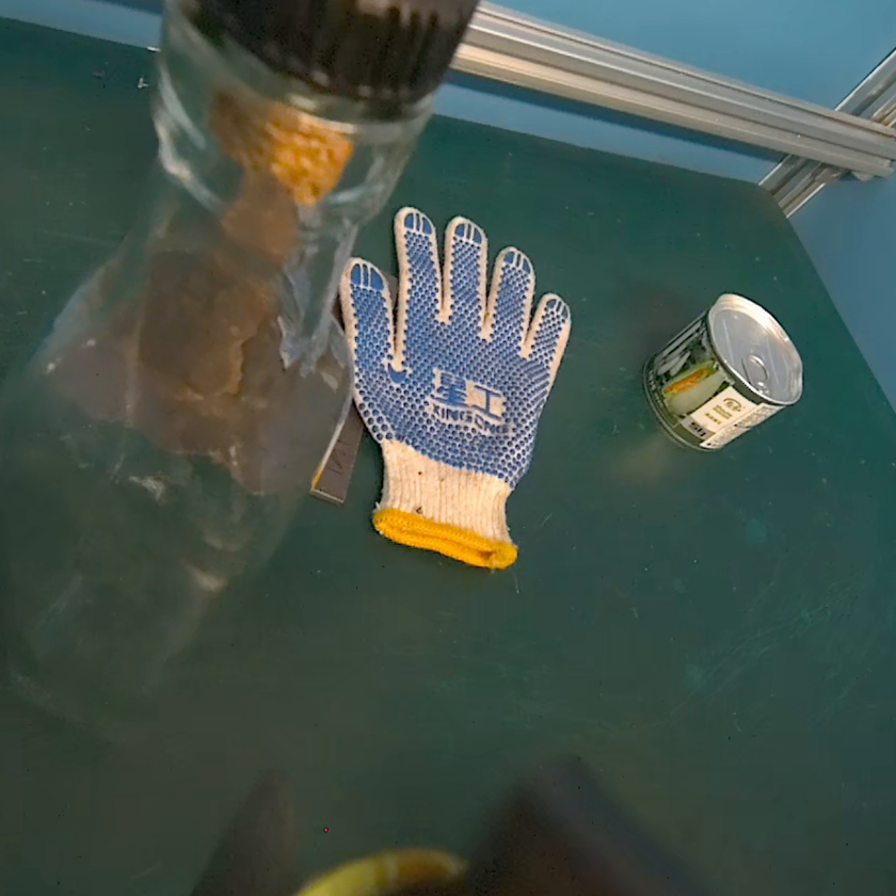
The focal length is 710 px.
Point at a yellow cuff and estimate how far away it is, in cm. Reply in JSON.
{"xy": [400, 524], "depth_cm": 32.9}
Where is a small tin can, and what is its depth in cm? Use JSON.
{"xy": [726, 369], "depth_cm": 41.5}
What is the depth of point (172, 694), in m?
0.267
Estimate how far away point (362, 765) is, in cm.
28.4
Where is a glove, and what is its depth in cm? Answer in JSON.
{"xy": [457, 364], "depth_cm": 38.9}
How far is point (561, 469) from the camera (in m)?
0.401
